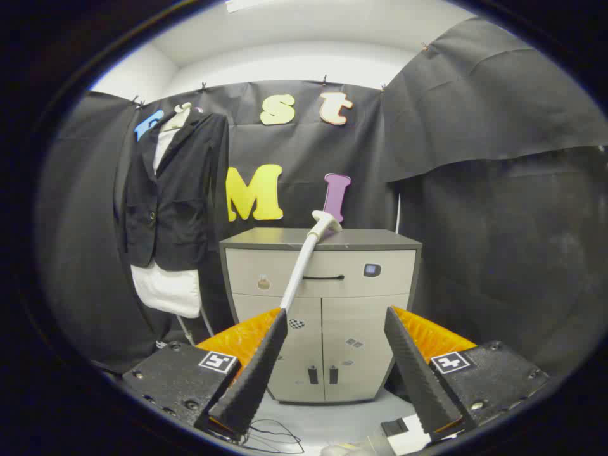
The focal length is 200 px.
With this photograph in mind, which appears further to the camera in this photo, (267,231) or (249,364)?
(267,231)

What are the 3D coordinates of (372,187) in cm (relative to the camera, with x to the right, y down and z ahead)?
(35.1, -24.7, 100.1)

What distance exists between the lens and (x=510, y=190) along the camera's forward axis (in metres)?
0.303

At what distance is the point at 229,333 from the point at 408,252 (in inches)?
18.11

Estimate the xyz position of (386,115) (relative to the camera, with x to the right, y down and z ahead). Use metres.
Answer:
(0.413, -0.709, 0.878)

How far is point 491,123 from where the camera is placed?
270 millimetres

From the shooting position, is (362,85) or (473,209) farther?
(362,85)

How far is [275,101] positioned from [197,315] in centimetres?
122.3

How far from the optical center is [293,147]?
984 mm

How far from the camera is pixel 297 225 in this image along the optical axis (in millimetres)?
1026

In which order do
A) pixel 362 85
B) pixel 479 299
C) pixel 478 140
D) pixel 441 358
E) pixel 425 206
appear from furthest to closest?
1. pixel 362 85
2. pixel 425 206
3. pixel 479 299
4. pixel 478 140
5. pixel 441 358

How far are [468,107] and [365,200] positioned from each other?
0.749 m

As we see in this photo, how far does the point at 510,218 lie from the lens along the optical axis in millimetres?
313

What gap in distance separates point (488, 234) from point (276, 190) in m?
0.911

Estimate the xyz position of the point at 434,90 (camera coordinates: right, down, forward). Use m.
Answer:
(0.425, -0.577, 0.438)

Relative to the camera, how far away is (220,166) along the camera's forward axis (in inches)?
23.82

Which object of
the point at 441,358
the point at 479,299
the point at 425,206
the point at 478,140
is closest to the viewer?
the point at 441,358

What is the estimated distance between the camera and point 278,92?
94.6cm

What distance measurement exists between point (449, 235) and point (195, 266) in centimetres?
83.7

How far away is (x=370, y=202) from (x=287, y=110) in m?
0.755

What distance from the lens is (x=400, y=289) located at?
1.530 feet

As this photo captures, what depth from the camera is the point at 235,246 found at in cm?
46.9
